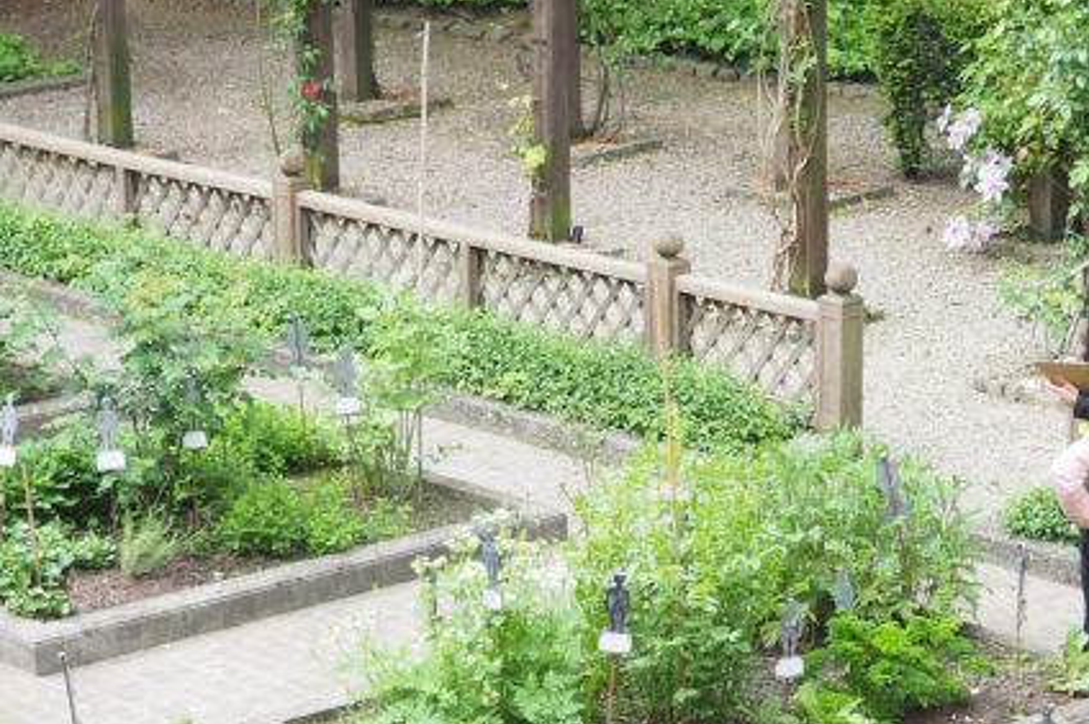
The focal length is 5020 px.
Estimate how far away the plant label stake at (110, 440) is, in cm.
1872.7
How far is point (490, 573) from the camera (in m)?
15.83
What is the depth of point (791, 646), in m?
15.88
